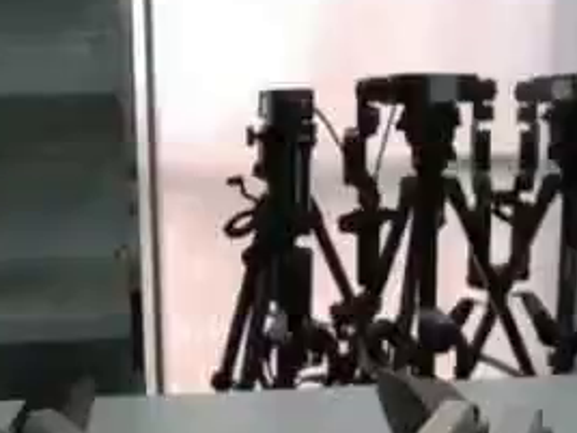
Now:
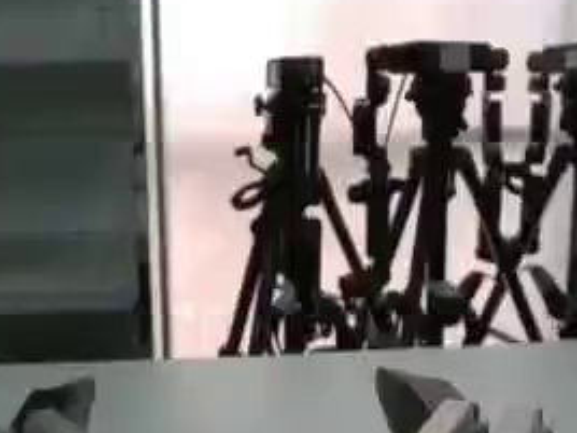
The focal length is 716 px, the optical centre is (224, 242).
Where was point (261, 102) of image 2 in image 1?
[253, 132]
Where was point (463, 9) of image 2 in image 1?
[453, 42]
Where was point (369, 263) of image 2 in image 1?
[360, 291]
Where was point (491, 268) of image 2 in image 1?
[482, 295]
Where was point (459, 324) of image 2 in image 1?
[450, 352]
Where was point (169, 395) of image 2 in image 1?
[165, 428]
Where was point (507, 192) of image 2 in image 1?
[496, 221]
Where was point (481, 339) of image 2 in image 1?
[472, 368]
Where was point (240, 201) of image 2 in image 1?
[232, 230]
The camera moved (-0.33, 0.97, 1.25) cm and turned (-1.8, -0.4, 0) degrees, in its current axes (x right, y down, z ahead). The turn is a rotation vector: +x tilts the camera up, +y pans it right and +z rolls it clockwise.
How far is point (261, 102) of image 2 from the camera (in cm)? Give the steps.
Match in image 1: (253, 132)
Lens distortion: small
With the camera's turn undone = (253, 132) rotated by (1.8, 0.4, 0) degrees = (258, 109)
Shift in y = 109 - 102 = 7 px, too small to triangulate
Depth by eye ~ 120.0 cm
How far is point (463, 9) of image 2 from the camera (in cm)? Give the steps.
Match in image 1: (453, 42)
Lens distortion: small
With the camera's turn undone = (453, 42) rotated by (1.8, 0.4, 0) degrees = (461, 17)
Shift in y = 17 - 9 = 8 px, too small to triangulate
Depth by eye ~ 161.7 cm
